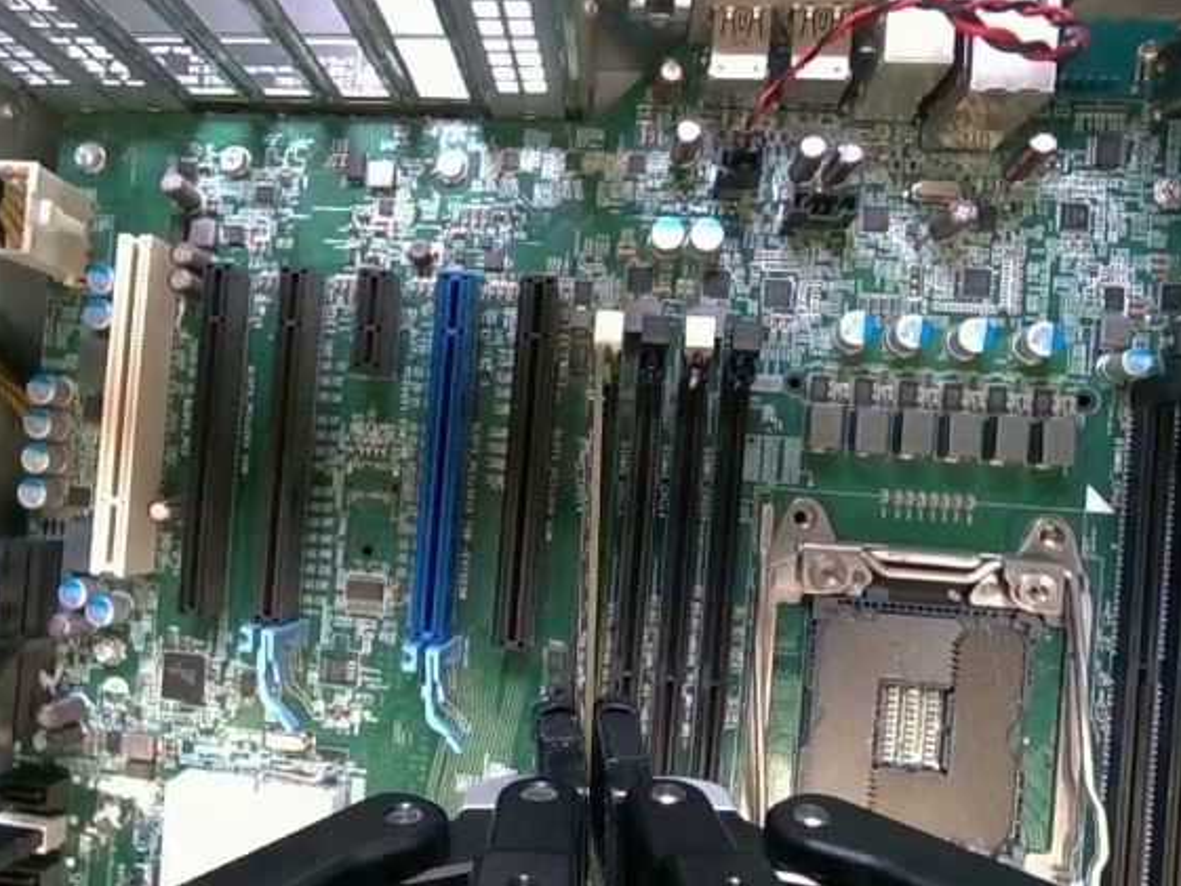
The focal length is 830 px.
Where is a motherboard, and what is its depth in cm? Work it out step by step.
Location: (441, 421)
Opposite edges: (32, 508), (1126, 469)
Span in the image = sqrt((1126 - 32)^2 + (508 - 469)^2) = 1095 px
True span: about 26.9 cm
Depth = focal length * true span / span in the image = 830 * 26.9 / 1095 = 20.4 cm
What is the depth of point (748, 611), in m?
0.20
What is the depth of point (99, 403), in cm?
22.0
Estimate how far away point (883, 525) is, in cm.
19.6
